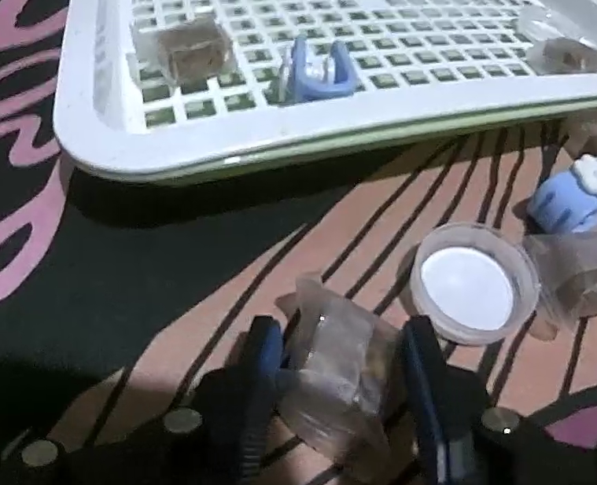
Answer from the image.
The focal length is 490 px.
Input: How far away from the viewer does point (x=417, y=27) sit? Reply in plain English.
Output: From the viewpoint of this photo, point (x=417, y=27) is 23.5 cm away.
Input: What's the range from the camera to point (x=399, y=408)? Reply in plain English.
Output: In this image, the depth of point (x=399, y=408) is roughly 12.6 cm.
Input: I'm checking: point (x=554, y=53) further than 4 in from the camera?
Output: Yes
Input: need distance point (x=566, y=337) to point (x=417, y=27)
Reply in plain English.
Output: Measured in 3D, the distance from point (x=566, y=337) to point (x=417, y=27) is 17.8 cm.
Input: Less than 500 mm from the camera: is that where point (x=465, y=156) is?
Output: Yes
